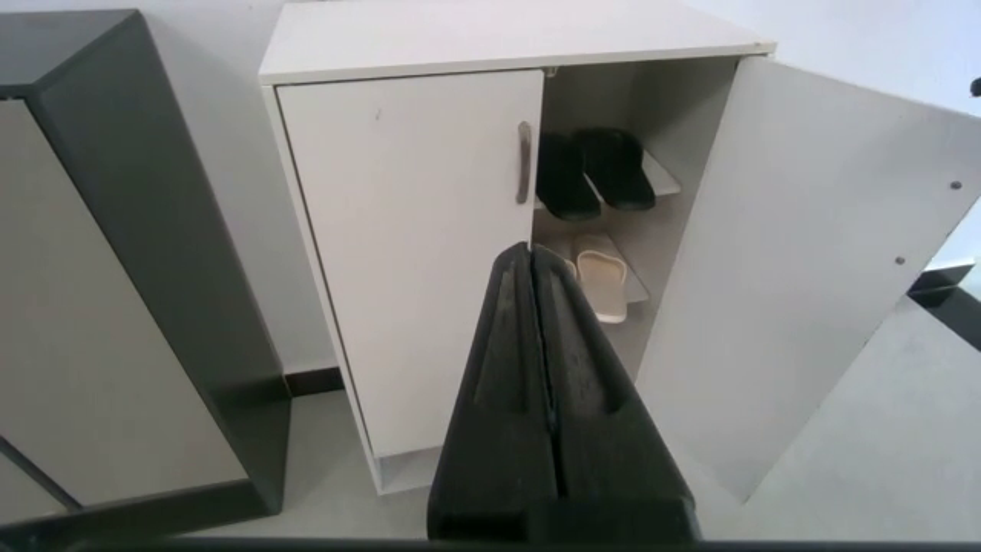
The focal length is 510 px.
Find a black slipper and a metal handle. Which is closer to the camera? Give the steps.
Black slipper: at (610, 147), depth ≈ 71.1 cm
Metal handle: at (526, 124), depth ≈ 48.3 cm
Depths: 48.3 < 71.1
Answer: metal handle
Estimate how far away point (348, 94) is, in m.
0.432
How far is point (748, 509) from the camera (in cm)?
91.2
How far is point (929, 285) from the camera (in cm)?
137.1
